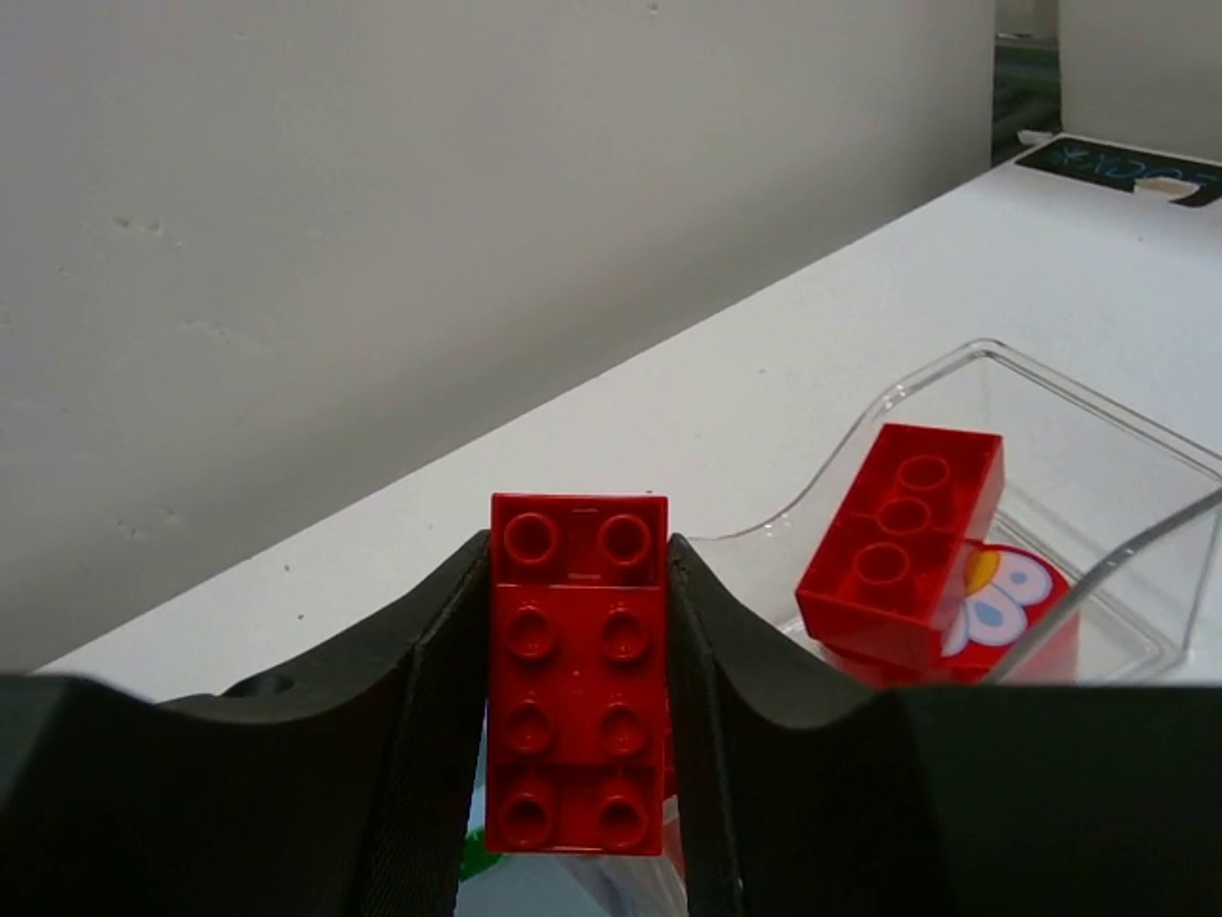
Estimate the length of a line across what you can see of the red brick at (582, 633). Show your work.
Actual span ≈ 5.8 cm
Endpoints: (579, 852), (585, 497)
Span in the image = √((585 - 579)² + (852 - 497)²) = 355 px
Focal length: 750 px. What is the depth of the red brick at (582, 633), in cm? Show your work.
Distance from the camera = focal length · actual span / span in the image = 750 · 5.8 / 355 = 12.3 cm
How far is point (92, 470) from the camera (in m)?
0.39
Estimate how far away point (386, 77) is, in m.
0.34
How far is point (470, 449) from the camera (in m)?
0.39
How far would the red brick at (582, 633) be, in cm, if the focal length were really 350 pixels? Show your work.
Distance from the camera = focal length · actual span / span in the image = 350 · 5.8 / 355 = 5.7 cm
